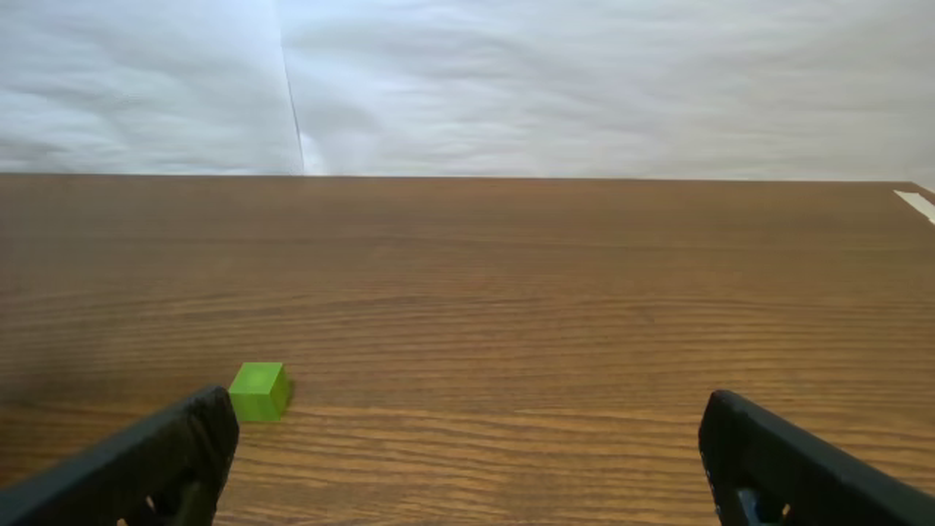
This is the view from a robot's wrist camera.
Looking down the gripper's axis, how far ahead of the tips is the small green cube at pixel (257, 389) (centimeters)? 14.4
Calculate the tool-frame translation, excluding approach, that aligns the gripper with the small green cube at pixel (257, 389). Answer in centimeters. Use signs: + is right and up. [-12.8, -12.7]
